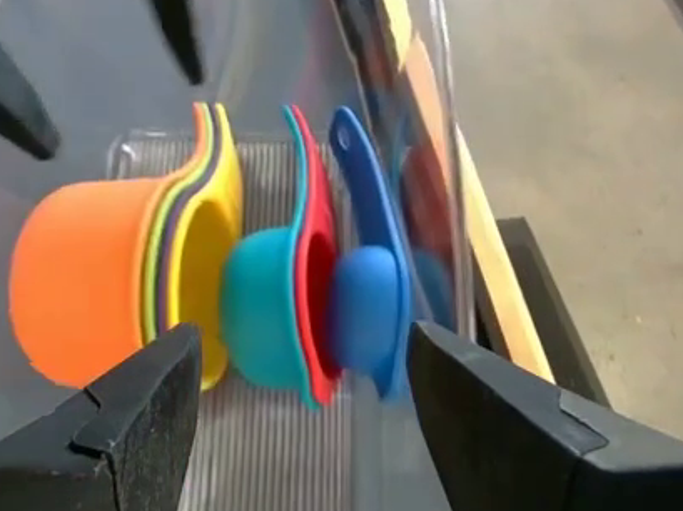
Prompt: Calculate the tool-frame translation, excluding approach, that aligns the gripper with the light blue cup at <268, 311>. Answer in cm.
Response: left: 1.1 / down: 2.1

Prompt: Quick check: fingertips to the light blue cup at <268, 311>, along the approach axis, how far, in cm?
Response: 6.1

